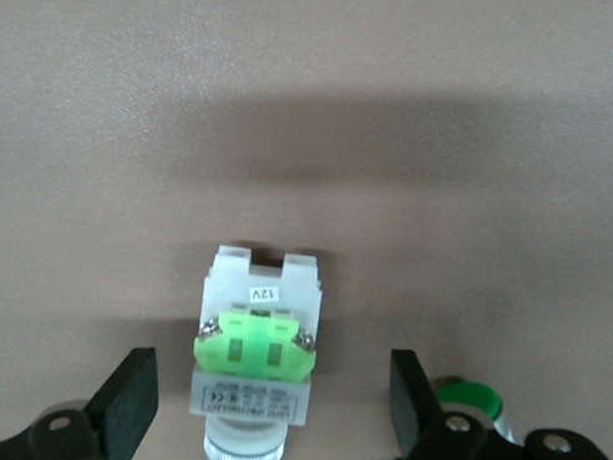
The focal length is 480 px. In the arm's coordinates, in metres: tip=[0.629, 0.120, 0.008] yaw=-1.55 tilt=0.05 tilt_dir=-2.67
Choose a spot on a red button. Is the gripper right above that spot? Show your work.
Red button: pixel (254, 377)
Spot straight below the gripper: (272, 383)
Gap right in the picture ~ -0.005 m
Gap up in the picture ~ 0.011 m
Picture right, in the arm's axes = (cos(yaw), sin(yaw)) = (cos(-1.55), sin(-1.55)) = (0.021, -1.000)
Picture up, in the arm's axes = (-sin(yaw), cos(yaw)) = (1.000, 0.021)
Move = gap right * picture right + gap up * picture up = -0.005 * (0.021, -1.000) + 0.011 * (1.000, 0.021) = (0.011, 0.005) m
Target = tip + move = (0.629, 0.120) + (0.011, 0.005) = (0.640, 0.125) m
Length of the move = sqrt(0.011**2 + 0.005**2) = 0.012 m
Lined up (within 0.02 m)? 0.012 < 0.02, so yes
